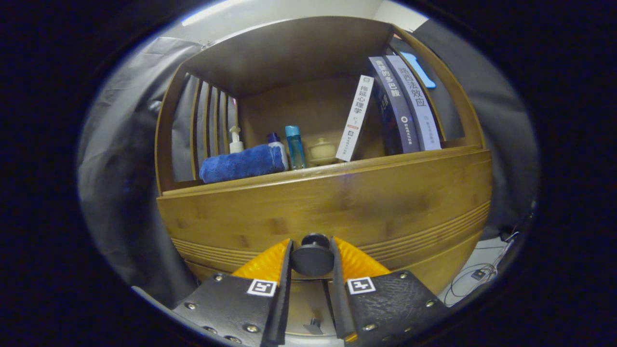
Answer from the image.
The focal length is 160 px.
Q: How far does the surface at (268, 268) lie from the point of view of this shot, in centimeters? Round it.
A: 9 cm.
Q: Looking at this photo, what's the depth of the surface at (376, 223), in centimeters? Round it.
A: 15 cm.
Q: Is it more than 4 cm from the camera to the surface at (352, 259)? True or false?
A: True.
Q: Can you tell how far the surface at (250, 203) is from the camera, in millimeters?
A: 155 mm.
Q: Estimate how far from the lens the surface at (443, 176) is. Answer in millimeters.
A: 131 mm.
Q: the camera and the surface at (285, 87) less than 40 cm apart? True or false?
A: False.
